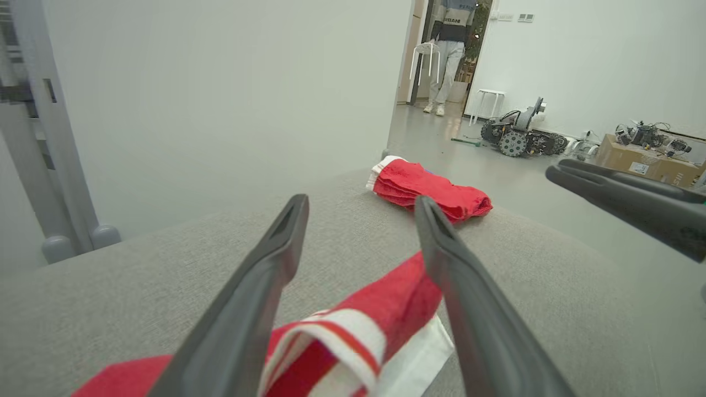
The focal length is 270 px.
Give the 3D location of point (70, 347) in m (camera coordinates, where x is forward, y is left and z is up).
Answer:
(0.169, 0.190, -0.107)

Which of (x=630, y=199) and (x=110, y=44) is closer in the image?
(x=630, y=199)

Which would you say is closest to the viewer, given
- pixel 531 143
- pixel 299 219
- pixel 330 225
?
pixel 299 219

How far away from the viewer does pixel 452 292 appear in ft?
0.243

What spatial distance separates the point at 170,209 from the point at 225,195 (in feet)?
0.389

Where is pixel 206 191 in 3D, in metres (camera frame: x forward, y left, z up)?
(0.608, 0.333, -0.005)

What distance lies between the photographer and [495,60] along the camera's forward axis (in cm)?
302.0

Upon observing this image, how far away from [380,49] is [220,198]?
658 mm

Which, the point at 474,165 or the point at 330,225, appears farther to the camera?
the point at 474,165

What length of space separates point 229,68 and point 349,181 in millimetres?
346

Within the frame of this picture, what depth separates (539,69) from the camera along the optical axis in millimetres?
2875

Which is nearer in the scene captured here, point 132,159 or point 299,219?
point 299,219

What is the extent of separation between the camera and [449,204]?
1.145 ft

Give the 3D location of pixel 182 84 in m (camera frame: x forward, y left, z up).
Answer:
(0.496, 0.320, 0.198)

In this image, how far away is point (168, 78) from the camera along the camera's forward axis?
0.477 metres

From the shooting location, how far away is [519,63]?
294.2cm

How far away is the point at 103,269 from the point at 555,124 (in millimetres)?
3739

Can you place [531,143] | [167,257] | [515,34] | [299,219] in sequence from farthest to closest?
[515,34]
[531,143]
[167,257]
[299,219]

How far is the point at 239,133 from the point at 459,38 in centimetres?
364.6

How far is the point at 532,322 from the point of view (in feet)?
0.812

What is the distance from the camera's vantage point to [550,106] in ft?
9.541

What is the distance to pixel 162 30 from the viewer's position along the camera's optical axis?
445 millimetres

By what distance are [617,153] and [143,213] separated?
114.58 inches
